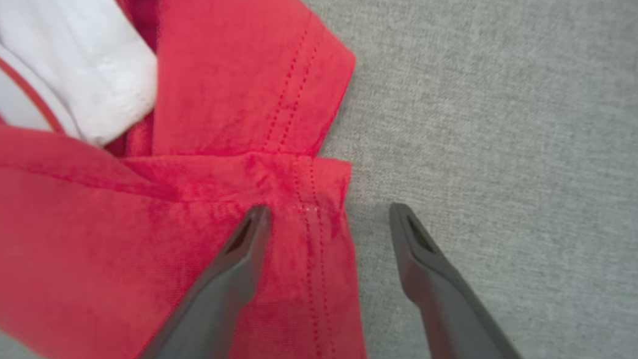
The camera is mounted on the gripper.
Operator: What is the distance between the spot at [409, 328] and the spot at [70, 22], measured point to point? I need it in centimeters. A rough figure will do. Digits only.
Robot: 14
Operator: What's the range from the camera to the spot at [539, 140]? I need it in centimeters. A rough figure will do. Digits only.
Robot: 11
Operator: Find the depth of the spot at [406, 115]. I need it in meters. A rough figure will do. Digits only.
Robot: 0.11
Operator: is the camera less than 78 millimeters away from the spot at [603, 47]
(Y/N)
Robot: N.
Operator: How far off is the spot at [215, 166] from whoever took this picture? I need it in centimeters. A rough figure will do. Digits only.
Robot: 10
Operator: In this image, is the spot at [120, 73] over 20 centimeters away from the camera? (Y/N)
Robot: N.
